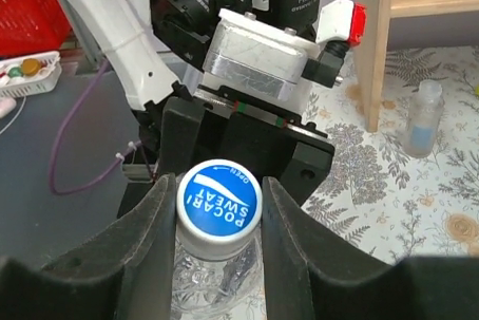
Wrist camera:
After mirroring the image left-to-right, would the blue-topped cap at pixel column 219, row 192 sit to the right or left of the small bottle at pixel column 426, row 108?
right
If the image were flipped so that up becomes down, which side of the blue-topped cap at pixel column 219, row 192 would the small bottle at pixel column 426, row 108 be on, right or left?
right
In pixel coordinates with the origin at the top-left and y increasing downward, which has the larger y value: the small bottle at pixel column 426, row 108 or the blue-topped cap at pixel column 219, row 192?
the blue-topped cap
